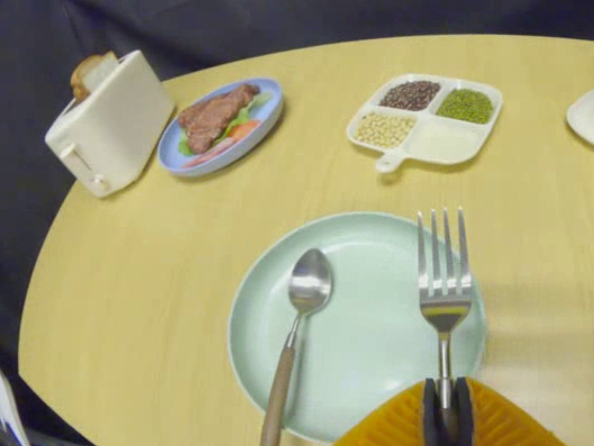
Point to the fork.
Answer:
(444,285)

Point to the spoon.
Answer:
(297, 330)

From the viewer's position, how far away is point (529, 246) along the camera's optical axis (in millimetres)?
256

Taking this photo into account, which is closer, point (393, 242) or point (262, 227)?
point (393, 242)

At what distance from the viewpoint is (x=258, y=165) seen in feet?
1.473

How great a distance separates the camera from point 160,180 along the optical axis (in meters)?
0.519

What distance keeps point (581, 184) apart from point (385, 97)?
0.906 feet

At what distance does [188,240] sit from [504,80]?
18.71 inches

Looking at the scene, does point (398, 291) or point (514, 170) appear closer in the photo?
point (398, 291)

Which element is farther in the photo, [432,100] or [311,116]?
[311,116]

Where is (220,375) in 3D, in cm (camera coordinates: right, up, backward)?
(-8.3, -14.8, -29.4)

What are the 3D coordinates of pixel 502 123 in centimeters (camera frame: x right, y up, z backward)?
(22.8, 13.8, -35.6)

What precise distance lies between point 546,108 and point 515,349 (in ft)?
1.121

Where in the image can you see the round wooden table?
[583,263]

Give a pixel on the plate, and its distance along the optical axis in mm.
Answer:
(369, 342), 260 mm

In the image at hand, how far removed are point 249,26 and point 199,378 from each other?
2.582 ft

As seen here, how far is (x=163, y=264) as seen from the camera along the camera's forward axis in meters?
0.408

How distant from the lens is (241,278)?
0.350m

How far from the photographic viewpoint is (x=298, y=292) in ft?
0.987

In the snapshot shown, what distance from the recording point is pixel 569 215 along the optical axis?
0.256 metres

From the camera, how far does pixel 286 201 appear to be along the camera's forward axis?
392 mm
